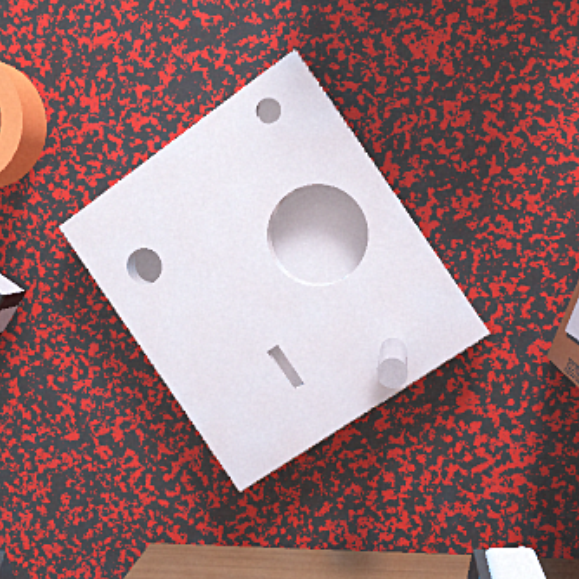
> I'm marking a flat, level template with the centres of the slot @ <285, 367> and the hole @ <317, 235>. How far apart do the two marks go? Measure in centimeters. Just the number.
4.8
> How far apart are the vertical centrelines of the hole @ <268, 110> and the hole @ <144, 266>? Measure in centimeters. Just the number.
7.1
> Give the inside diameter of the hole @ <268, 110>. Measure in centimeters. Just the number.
0.9
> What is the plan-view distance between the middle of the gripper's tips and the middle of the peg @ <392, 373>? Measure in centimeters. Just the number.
3.2
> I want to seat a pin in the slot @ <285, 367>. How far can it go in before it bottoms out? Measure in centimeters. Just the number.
0.3
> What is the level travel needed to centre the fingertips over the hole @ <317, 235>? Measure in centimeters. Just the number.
5.9
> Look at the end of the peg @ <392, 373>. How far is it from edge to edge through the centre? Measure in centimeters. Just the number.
0.9
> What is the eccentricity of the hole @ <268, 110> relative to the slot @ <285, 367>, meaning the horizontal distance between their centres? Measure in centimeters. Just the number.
9.0
